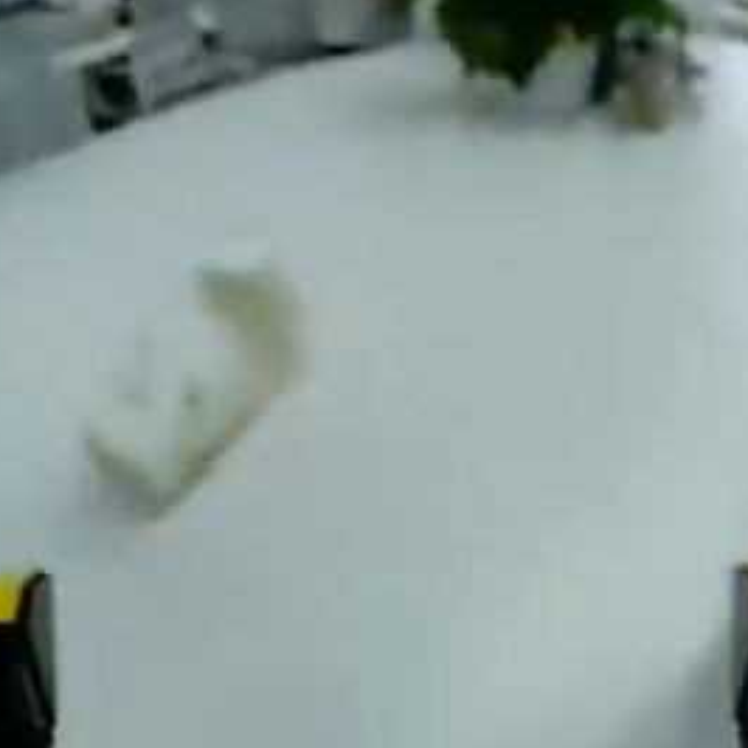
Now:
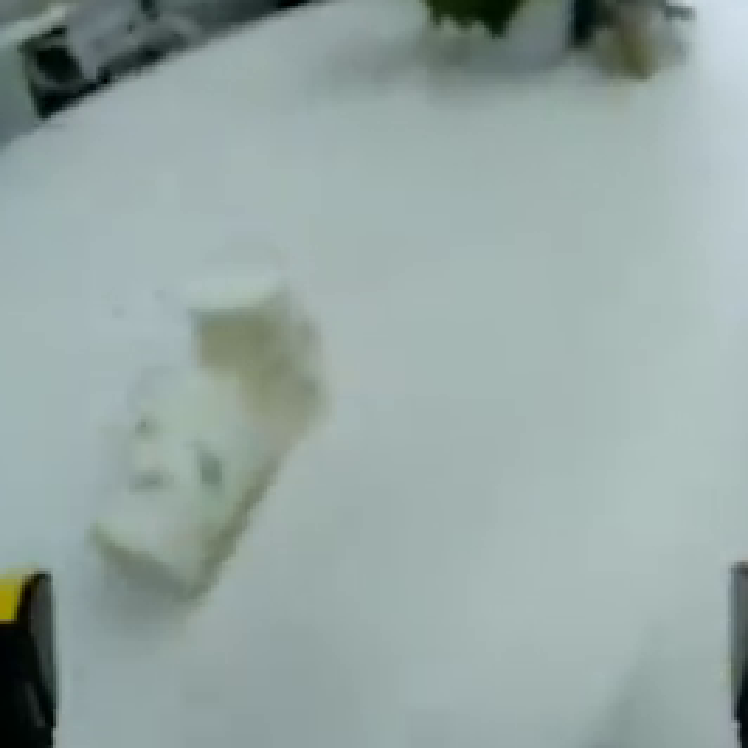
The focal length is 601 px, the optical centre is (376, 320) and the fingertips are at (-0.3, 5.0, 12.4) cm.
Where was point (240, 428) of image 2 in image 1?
[230, 372]
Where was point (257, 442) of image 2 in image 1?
[244, 388]
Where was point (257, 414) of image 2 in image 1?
[247, 364]
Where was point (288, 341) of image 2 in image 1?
[281, 310]
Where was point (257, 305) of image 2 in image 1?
[255, 272]
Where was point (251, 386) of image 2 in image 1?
[246, 340]
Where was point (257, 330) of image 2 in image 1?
[255, 295]
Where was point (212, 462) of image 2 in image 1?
[198, 390]
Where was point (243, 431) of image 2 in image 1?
[232, 375]
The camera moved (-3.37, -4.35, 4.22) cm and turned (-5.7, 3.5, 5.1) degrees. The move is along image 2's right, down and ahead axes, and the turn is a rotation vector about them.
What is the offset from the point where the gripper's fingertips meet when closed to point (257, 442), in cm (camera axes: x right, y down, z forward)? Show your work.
Same point in image 1: (244, 388)
Lens distortion: small
With the camera's turn undone = (244, 388) rotated by (5.7, -3.5, -5.1) degrees = (210, 342)
Disparity in y = 342 - 442 = -100 px
Pixels from centre = 342 - 320 = 22 px
Depth = (focal length * move down - pixels from centre * move ahead) / disparity = (601 * (-4.35) - 22 * 4.22) / (-100) = (-2614.35 - 92.84) / (-100) = -2707.19 / (-100) = 27.1 cm
Right of the camera ~ -5.5 cm
Down from the camera ~ 5.6 cm
From the fingertips = (right, down, depth) - fingertips = (-5.5, 5.6, 27.1) - (-0.3, 5.0, 12.4) = (-5.2, 0.6, 14.7) cm
Between the fingers? no
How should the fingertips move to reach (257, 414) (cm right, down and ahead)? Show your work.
Same point in image 1: (247, 364)
Lens distortion: small
With the camera's turn undone = (247, 364) rotated by (5.7, -3.5, -5.1) degrees = (210, 317)
Disparity in y = 317 - 414 = -97 px
Pixels from centre = 317 - 320 = -3 px
Depth = (focal length * move down - pixels from centre * move ahead) / disparity = (601 * (-4.35) - (-3) * 4.22) / (-97) = (-2614.35 - (-12.66)) / (-97) = -2601.69 / (-97) = 26.8 cm
Right of the camera = (x - centre x) * depth / focal length = (257 - 376) * 26.8 / 601 = -5.3 cm
Down from the camera = (y - centre y) * depth / focal length = (414 - 320) * 26.8 / 601 = 4.2 cm
From the fingertips = (right, down, depth) - fingertips = (-5.3, 4.2, 26.8) - (-0.3, 5.0, 12.4) = (-5.0, -0.8, 14.4) cm
Between the fingers? no
